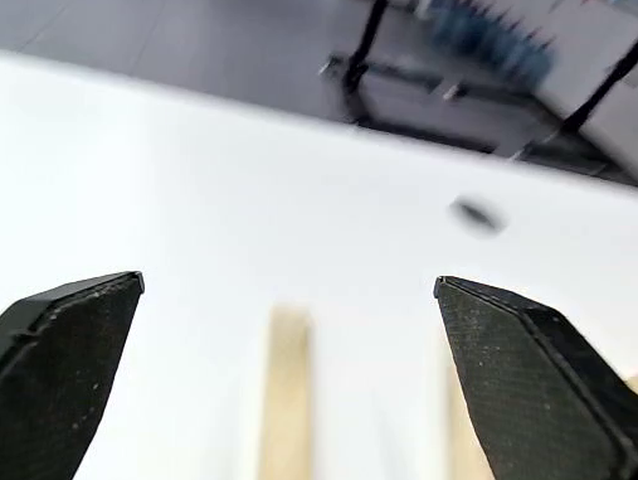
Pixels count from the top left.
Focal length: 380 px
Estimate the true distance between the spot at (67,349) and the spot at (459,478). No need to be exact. 21 centimetres
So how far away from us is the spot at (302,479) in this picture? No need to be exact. 17 centimetres
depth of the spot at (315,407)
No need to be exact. 21 centimetres
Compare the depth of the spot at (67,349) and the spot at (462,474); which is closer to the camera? The spot at (67,349)
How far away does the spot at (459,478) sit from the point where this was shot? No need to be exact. 20 centimetres
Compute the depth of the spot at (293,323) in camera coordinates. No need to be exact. 25 centimetres
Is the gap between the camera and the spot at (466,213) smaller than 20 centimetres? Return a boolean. False
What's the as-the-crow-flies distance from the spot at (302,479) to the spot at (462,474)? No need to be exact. 9 centimetres
